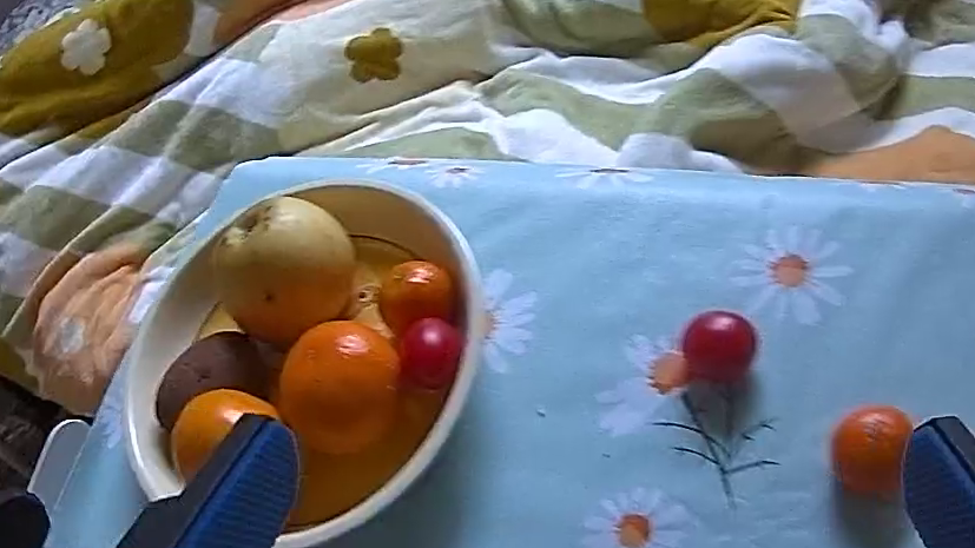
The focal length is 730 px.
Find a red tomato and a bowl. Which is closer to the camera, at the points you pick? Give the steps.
Red tomato: at (719, 343), depth ≈ 29.4 cm
Bowl: at (371, 210), depth ≈ 36.9 cm
Compare the depths: 29.4 < 36.9
Closer to the camera: red tomato
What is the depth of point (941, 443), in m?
0.098
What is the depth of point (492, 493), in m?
0.291
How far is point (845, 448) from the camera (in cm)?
25.5
